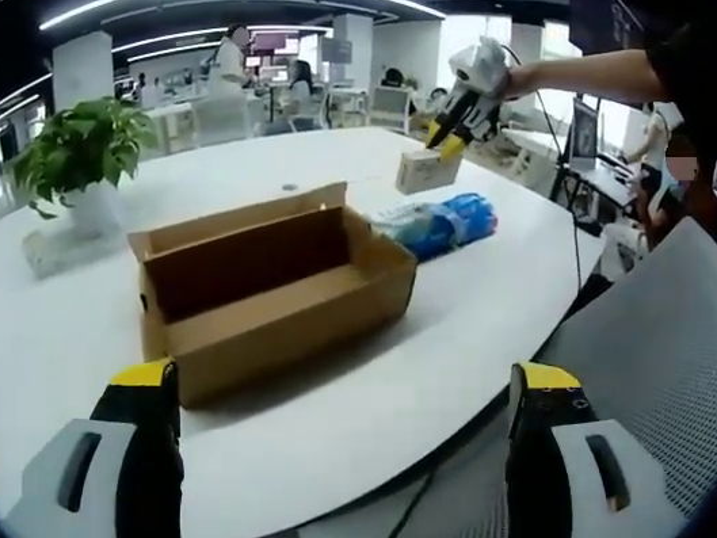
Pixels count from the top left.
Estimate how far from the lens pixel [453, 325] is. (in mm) 357 millimetres
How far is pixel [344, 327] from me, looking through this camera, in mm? 299 millimetres
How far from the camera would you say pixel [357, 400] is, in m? 0.271 metres
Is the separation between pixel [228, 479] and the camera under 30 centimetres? yes
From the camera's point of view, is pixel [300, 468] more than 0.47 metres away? no
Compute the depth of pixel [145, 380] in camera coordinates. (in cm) 7.9 centimetres
